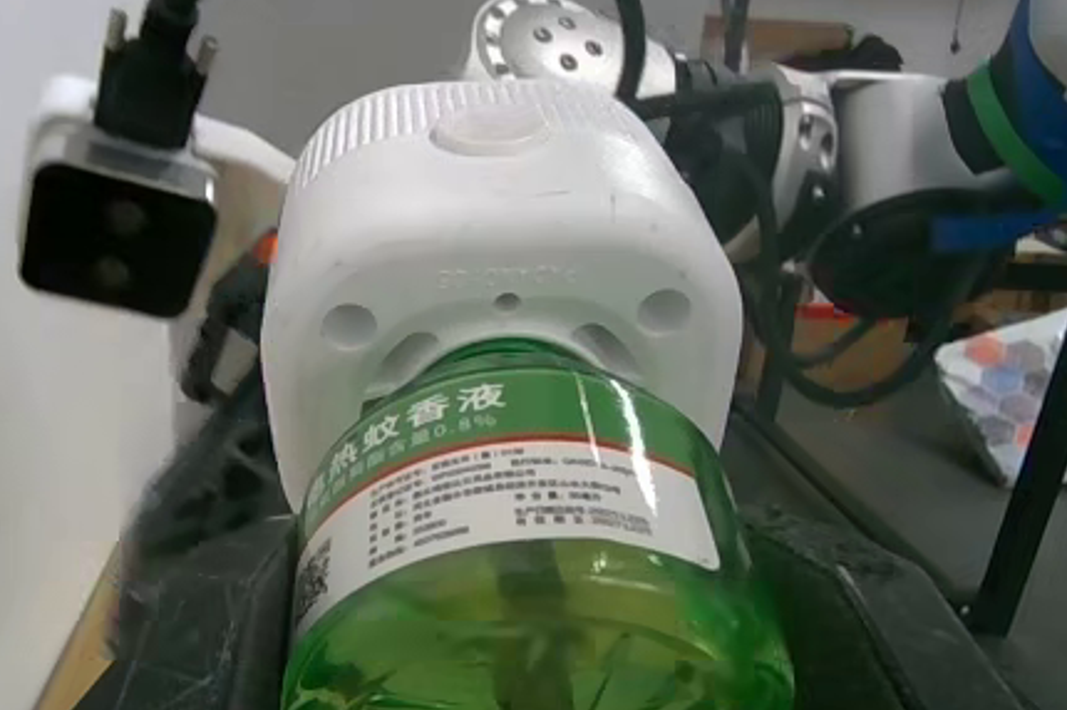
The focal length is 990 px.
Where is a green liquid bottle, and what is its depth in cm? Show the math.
Location: (539, 666)
Edge pixels: (296, 599), (765, 599)
Size in the image = 765 - 296 = 469 px
Real size ≈ 3.6 cm
Depth = focal length × real size / size in the image = 990 × 3.6 / 469 = 7.6 cm
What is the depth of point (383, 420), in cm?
8.3
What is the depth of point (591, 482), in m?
0.073
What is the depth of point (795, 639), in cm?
7.6
